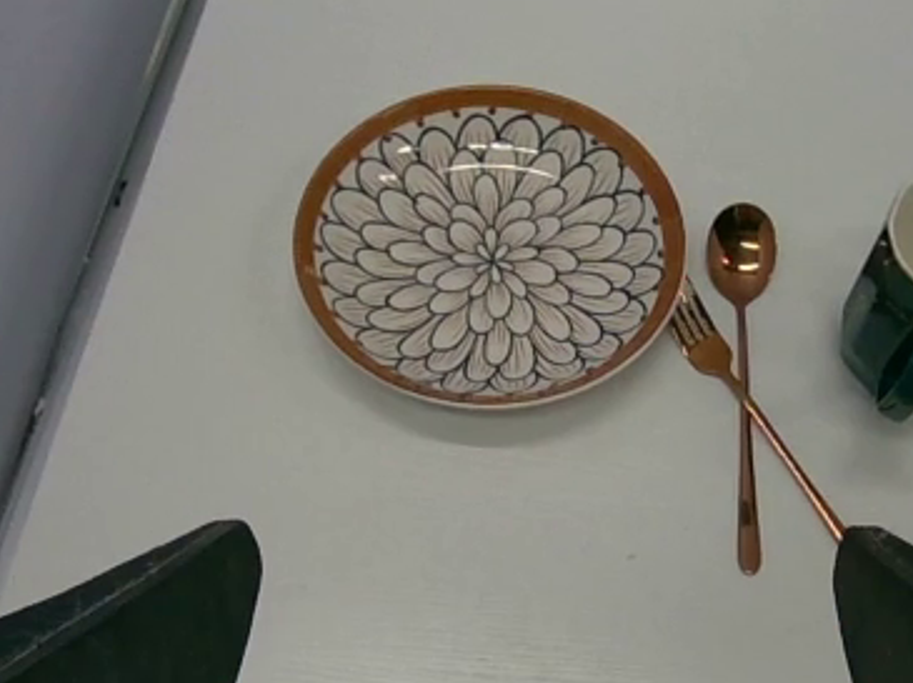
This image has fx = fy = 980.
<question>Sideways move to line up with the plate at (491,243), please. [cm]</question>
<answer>Left by 4.7 cm.</answer>
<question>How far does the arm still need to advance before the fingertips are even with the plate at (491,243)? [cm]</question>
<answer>34.6 cm.</answer>
